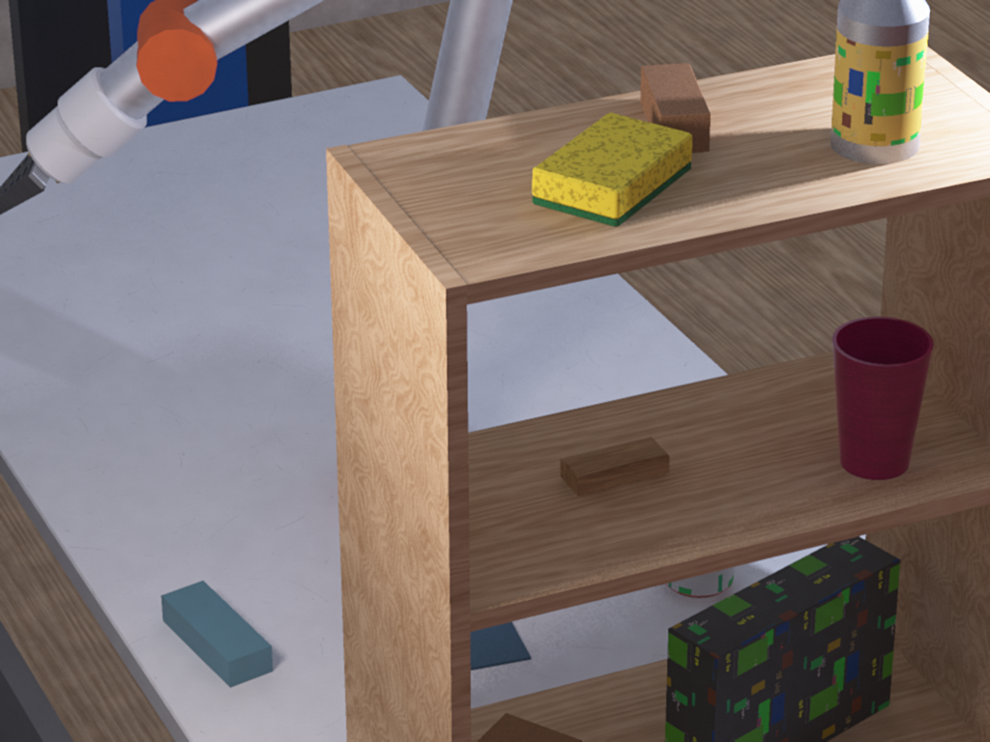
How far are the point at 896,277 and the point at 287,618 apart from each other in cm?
64.6

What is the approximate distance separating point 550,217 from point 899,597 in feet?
2.120

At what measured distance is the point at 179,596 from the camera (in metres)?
2.800

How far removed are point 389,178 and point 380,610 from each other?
36.9 cm

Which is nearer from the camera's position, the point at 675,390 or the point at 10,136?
the point at 675,390

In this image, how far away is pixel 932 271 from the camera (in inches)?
100.11

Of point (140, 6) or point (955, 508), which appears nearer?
point (955, 508)

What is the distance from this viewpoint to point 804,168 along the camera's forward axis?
2319 mm

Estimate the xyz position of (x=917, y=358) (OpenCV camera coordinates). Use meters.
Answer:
(0.330, -0.009, 2.408)

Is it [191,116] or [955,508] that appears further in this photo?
[191,116]

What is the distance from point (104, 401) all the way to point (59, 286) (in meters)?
0.256

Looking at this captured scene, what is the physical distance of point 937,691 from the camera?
2689mm

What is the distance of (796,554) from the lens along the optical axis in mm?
2907

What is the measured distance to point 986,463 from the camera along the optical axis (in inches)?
97.88

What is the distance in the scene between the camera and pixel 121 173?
3.602 meters

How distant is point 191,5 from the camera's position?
2.730m

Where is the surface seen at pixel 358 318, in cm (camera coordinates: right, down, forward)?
(-10.5, -4.0, 236.2)
